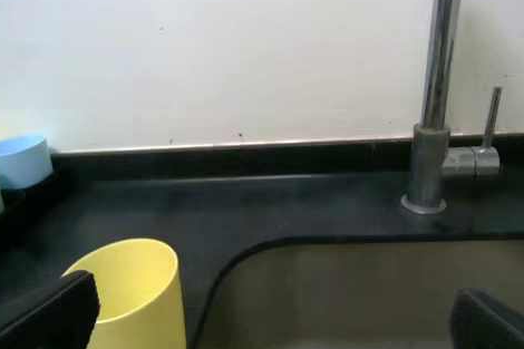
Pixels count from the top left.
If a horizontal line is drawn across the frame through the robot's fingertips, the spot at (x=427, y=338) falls below it.
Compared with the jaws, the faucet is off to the right.
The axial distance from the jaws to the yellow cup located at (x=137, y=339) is 6.6 cm.
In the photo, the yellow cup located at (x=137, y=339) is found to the left of the gripper.
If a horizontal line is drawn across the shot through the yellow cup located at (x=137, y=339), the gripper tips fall above it.
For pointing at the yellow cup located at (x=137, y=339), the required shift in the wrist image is down.
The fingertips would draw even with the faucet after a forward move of 28.8 cm.
